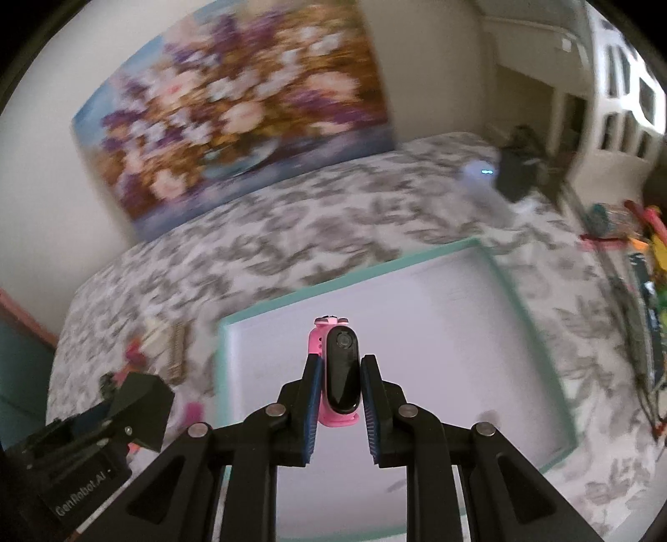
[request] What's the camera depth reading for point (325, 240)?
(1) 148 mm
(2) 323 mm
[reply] (2)
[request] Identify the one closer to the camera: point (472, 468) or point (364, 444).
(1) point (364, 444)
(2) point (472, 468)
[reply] (2)
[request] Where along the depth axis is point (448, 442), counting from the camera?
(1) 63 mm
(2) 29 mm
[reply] (1)
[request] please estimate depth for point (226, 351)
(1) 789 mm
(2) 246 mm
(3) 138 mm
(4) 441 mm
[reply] (2)
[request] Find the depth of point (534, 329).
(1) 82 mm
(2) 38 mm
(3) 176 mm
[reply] (3)
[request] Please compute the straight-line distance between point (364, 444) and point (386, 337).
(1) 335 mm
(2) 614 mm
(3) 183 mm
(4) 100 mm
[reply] (4)
